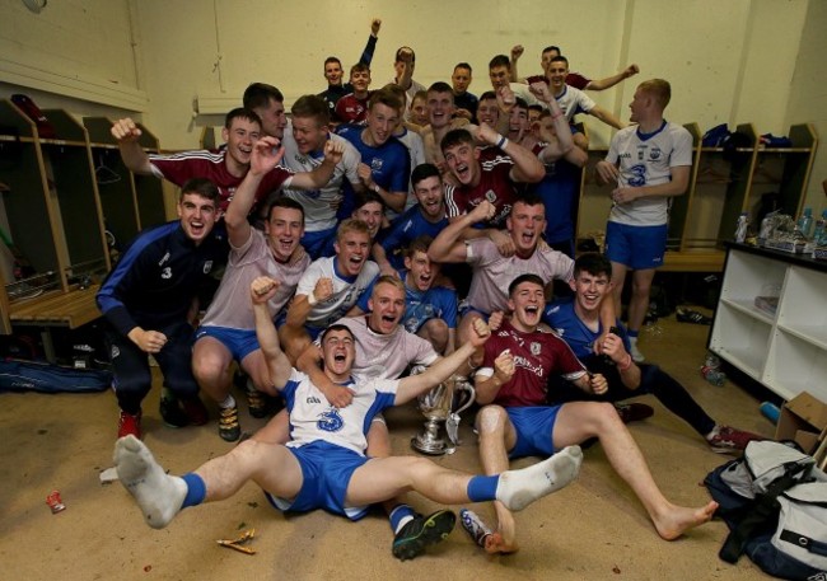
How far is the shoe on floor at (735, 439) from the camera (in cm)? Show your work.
Endpoints: (714, 427), (763, 439)
True size ≈ 21.4 cm
Apparent size = √((763 − 714)² + (439 − 427)²) = 50 px
Focal length ≈ 500 px
Depth = focal length × true size ÷ apparent size = 500 × 21.4 ÷ 50 = 214.0 cm
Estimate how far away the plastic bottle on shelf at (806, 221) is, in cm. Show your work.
Endpoints: (810, 208), (804, 236)
True size ≈ 16.0 cm
Apparent size = √((810 − 804)² + (236 − 208)²) = 29 px
Depth = focal length × true size ÷ apparent size = 500 × 16.0 ÷ 29 = 275.9 cm
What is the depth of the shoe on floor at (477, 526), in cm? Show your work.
Endpoints: (460, 510), (486, 540)
True size ≈ 13.0 cm
Apparent size = √((486 − 460)² + (540 − 510)²) = 40 px
Depth = focal length × true size ÷ apparent size = 500 × 13.0 ÷ 40 = 162.5 cm
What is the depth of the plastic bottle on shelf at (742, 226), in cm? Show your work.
Endpoints: (744, 213), (739, 243)
True size ≈ 17.8 cm
Apparent size = √((744 − 739)² + (243 − 213)²) = 30 px
Depth = focal length × true size ÷ apparent size = 500 × 17.8 ÷ 30 = 296.7 cm
